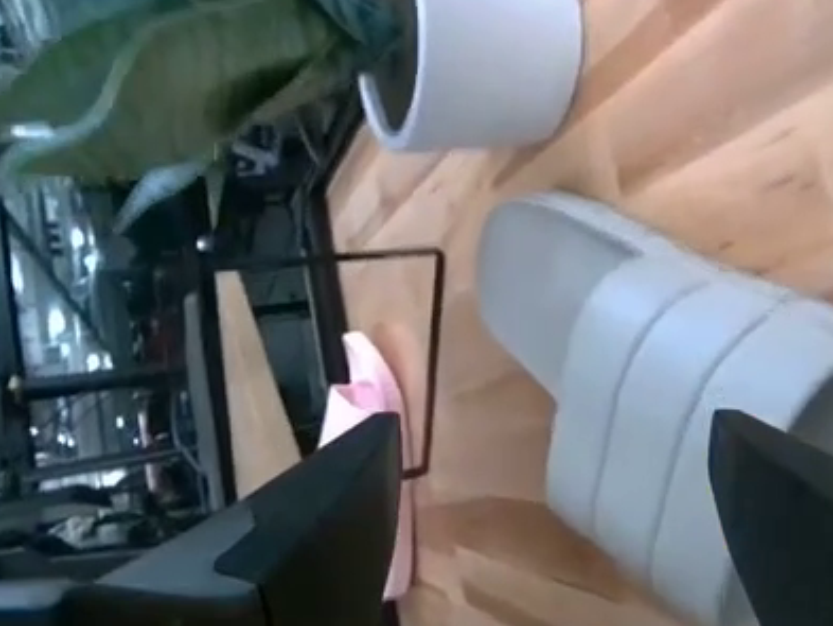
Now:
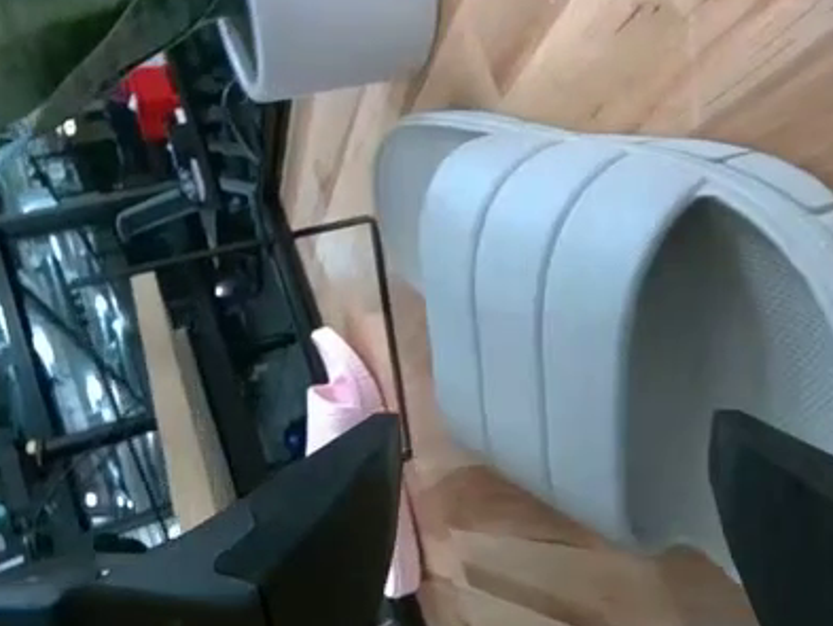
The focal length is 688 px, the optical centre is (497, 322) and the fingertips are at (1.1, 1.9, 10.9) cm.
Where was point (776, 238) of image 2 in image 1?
out of view
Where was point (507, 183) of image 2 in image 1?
[667, 313]
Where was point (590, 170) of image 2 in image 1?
[746, 323]
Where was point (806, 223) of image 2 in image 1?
out of view
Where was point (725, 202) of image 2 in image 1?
out of view
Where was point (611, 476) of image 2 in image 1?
[719, 577]
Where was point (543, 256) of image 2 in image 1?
[699, 383]
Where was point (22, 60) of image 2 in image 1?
[216, 103]
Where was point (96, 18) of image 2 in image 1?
[281, 69]
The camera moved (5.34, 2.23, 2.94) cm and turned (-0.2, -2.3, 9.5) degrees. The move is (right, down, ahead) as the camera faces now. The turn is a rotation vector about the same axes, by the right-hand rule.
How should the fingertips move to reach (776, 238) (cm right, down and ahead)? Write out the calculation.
Match in image 1: out of view, so can't triangulate
Depth ≈ 13.1 cm
Right of the camera = (x - centre x) · depth / focal length = (776 - 497) · 13.1 / 688 = 5.3 cm
Down from the camera = (y - centre y) · depth / focal length = (238 - 322) · 13.1 / 688 = -1.6 cm
Offset = (right, down, depth) - fingertips = (5.3, -1.6, 13.1) - (1.1, 1.9, 10.9) = (4.2, -3.5, 2.2) cm
Is that point where the fingertips would close? no
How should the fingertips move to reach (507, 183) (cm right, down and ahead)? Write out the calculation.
Match in image 1: (667, 313)
Lens distortion: small
Corrected for the turn = (667, 313) rotated by (0.2, 2.3, -9.5) degrees = (692, 280)
Parallax in x = 692 - 507 = 185 px
Pixels from centre = 692 - 497 = 195 px
Depth = (focal length · move right - pixels from centre · move ahead) / parallax = (688 · 5.34 - 195 · 2.94) / 185 = (3673.92 - 573.3) / 185 = 3100.62 / 185 = 16.8 cm
Right of the camera = (x - centre x) · depth / focal length = (507 - 497) · 16.8 / 688 = 0.2 cm
Down from the camera = (y - centre y) · depth / focal length = (183 - 322) · 16.8 / 688 = -3.4 cm
Offset = (right, down, depth) - fingertips = (0.2, -3.4, 16.8) - (1.1, 1.9, 10.9) = (-0.9, -5.3, 5.9) cm
Is that point where the fingertips would close? no
